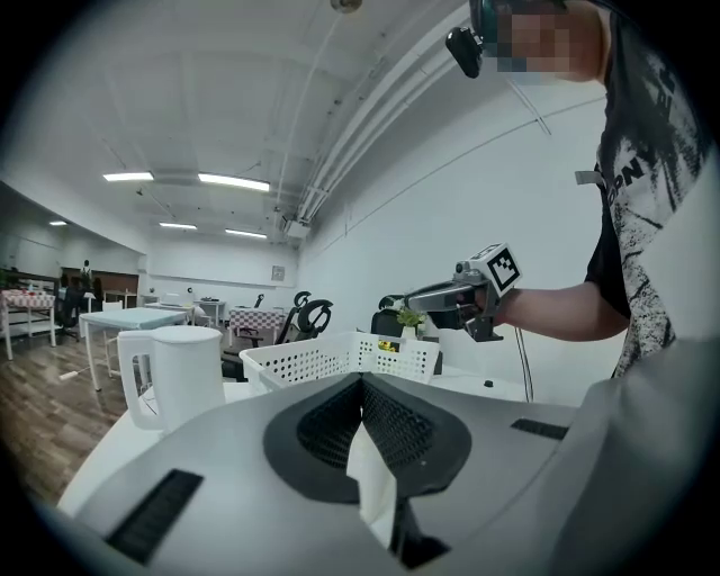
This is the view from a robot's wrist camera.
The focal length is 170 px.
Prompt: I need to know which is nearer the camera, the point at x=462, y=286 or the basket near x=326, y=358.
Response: The point at x=462, y=286.

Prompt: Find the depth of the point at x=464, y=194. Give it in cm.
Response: 98.3 centimeters.

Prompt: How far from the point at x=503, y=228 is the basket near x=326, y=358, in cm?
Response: 110.5 centimeters.

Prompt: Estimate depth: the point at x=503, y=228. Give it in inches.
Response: 30.4 inches.

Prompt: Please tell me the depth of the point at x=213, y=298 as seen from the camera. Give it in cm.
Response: 461.8 centimeters.

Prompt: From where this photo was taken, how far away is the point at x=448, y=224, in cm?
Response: 110.4 centimeters.

